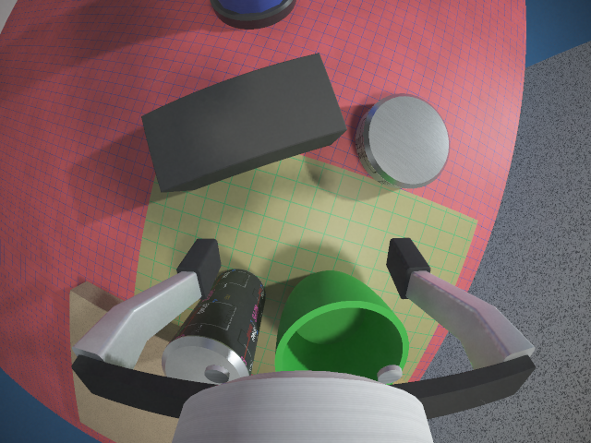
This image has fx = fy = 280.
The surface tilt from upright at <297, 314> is 1°.
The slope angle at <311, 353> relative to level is 82°.
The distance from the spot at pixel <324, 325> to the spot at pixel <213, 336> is 15 centimeters.
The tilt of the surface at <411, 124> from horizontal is 0°.
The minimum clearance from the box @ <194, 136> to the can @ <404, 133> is 2 centimeters.
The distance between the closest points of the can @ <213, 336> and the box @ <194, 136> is 8 centimeters.
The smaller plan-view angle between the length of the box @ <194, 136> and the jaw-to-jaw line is 17°.
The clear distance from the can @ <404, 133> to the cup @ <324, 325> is 9 centimeters.
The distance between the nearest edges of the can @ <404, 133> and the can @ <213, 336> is 14 centimeters.
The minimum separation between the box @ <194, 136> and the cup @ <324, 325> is 10 centimeters.
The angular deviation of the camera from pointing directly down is 8°.
